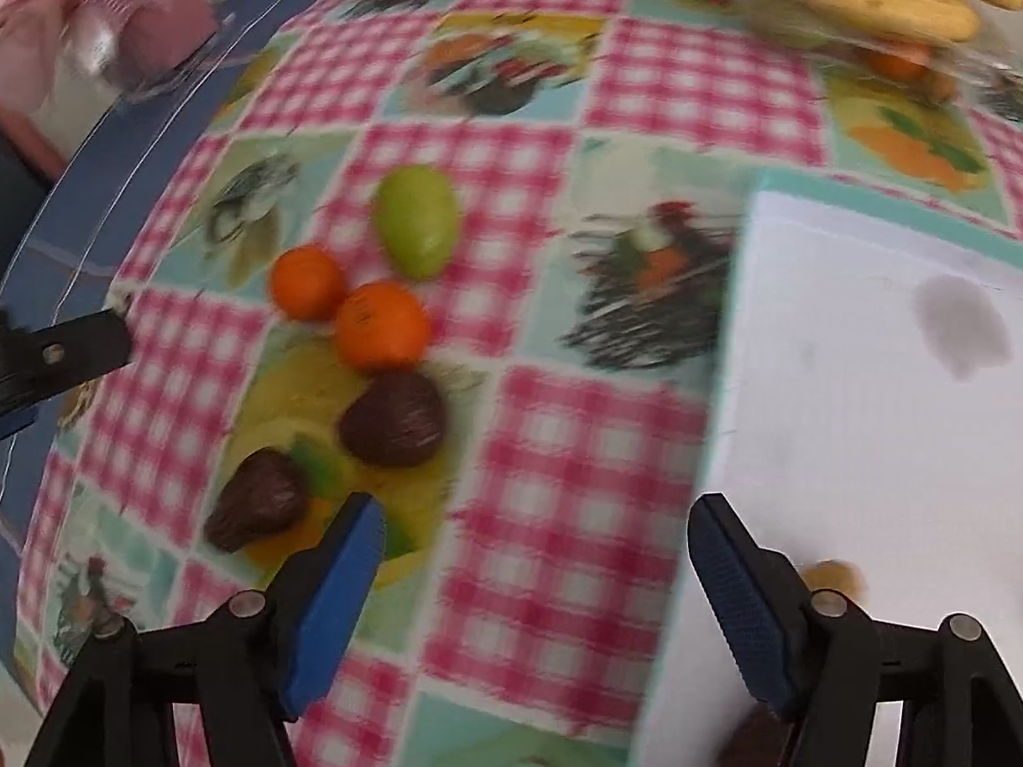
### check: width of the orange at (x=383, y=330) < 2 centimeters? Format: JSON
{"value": false}

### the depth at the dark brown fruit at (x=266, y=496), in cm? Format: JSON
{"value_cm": 16.7}

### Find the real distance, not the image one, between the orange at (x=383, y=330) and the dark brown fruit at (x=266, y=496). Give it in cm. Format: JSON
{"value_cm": 7.6}

